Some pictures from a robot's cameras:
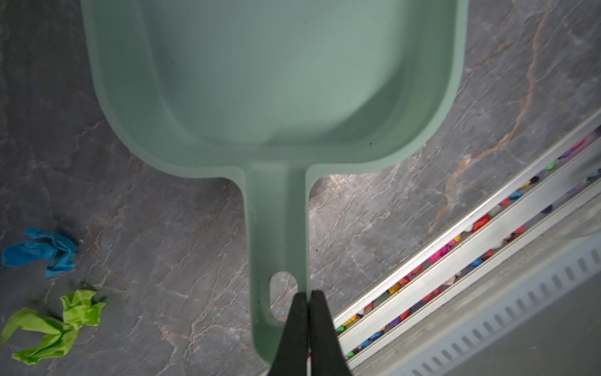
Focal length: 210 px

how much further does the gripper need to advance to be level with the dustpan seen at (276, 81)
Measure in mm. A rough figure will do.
approximately 56 mm
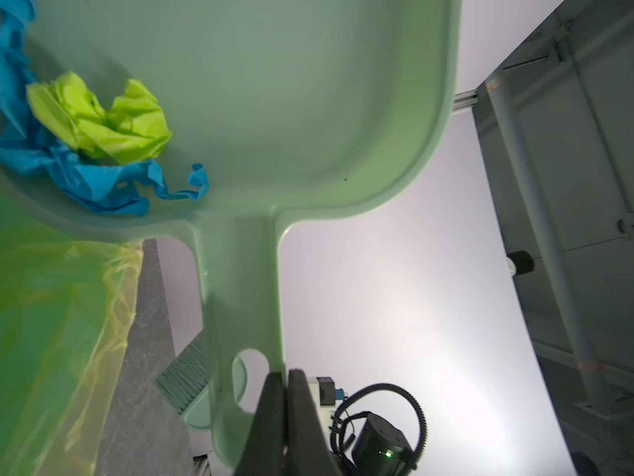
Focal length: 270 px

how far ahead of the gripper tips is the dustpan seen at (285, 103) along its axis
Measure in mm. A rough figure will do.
approximately 58 mm
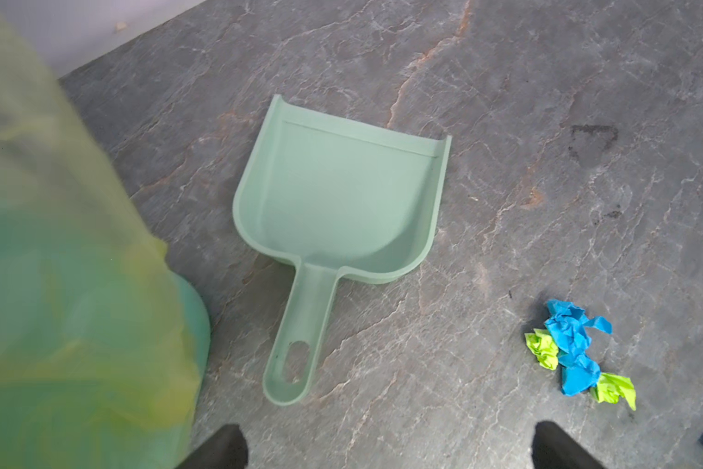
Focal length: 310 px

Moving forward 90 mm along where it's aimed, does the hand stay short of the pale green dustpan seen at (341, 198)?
yep
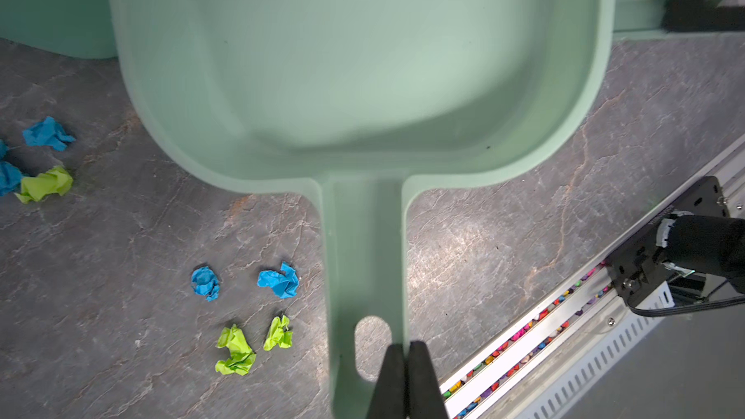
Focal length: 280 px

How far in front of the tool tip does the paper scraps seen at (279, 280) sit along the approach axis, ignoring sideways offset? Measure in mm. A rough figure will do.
approximately 132 mm
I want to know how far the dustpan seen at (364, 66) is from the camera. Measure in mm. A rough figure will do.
approximately 105 mm
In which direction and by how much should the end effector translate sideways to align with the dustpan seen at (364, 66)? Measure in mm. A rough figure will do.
left by 12 mm
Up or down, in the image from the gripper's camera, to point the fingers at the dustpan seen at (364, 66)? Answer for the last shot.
up
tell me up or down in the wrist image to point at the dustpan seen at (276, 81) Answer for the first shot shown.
up
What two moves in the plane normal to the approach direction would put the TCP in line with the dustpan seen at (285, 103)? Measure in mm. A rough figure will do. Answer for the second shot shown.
right by 4 mm, up by 83 mm
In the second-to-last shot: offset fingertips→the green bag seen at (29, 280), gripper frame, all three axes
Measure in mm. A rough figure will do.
left by 77 mm, up by 54 mm, back by 1 mm
